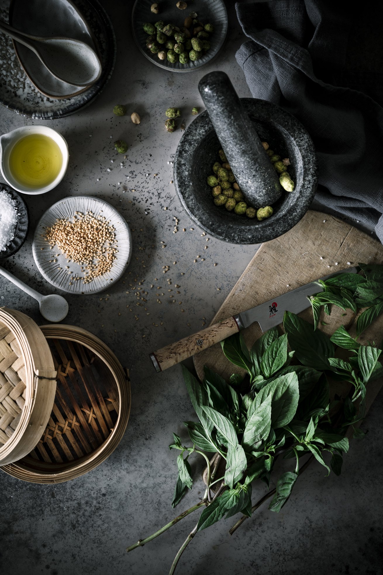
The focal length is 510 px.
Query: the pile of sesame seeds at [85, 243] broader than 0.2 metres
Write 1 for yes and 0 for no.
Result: 0
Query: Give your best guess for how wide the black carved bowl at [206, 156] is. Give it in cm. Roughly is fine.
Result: 18 centimetres.
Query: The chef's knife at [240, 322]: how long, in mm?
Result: 314 millimetres.
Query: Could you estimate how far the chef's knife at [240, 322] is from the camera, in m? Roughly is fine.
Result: 0.71 metres.
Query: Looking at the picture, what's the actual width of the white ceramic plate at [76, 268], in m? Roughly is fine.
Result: 0.14 metres.
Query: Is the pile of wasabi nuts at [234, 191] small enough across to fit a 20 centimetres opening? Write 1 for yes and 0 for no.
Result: 1
